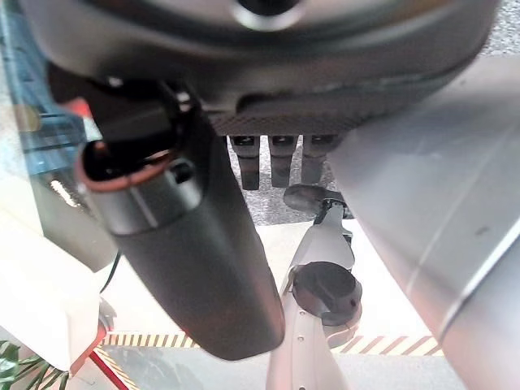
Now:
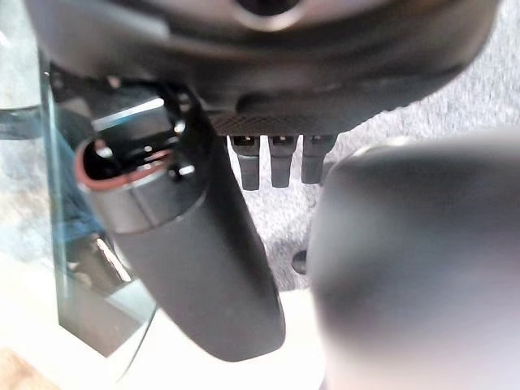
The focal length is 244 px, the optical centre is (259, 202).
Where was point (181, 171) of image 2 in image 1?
moved
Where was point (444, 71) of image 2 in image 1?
on the gripper
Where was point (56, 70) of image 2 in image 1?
on the gripper
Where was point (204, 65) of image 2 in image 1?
on the gripper
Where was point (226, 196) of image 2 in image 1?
on the gripper
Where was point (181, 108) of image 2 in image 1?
on the gripper
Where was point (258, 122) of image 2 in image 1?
on the gripper
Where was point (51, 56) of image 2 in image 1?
on the gripper
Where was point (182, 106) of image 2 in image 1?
on the gripper
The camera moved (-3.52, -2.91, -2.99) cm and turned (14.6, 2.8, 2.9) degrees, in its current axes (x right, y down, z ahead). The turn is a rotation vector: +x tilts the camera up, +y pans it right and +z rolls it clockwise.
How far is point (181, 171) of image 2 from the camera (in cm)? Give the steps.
Match in image 1: it moved, so can't triangulate
Depth ≈ 5.1 cm
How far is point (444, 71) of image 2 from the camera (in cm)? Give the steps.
Match in image 1: it moves with the camera, so can't triangulate
Depth ≈ 5.1 cm
